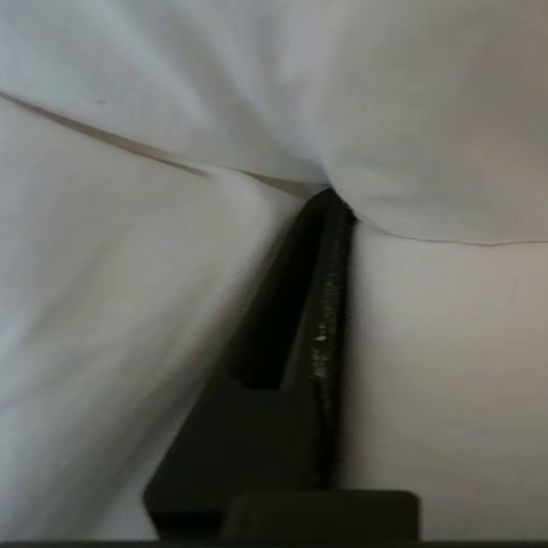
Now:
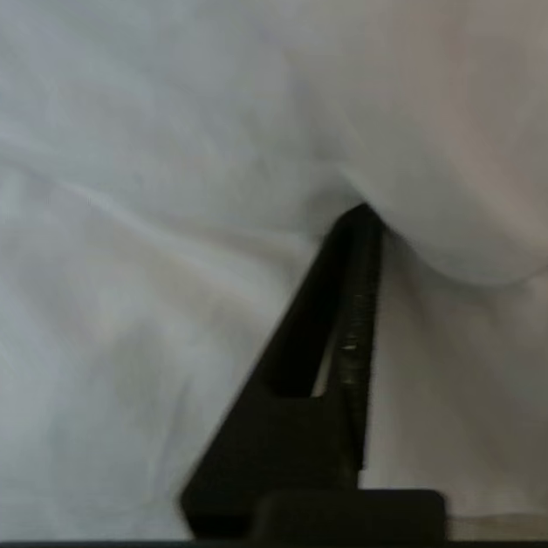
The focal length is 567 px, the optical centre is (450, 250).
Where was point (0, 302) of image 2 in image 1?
out of view
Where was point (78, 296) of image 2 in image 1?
out of view
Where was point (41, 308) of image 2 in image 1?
out of view
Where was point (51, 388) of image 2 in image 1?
out of view
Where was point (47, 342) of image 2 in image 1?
out of view
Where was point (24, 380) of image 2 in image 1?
out of view
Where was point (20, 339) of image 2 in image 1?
out of view
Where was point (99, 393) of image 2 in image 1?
out of view
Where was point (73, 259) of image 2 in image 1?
out of view
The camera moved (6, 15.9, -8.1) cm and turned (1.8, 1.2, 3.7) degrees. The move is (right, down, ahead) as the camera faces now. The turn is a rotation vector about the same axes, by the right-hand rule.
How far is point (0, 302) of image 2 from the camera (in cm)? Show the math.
Match in image 1: out of view, so can't triangulate
Depth ≈ 15.4 cm
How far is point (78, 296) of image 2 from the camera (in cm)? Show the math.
Match in image 1: out of view, so can't triangulate
Depth ≈ 15.6 cm
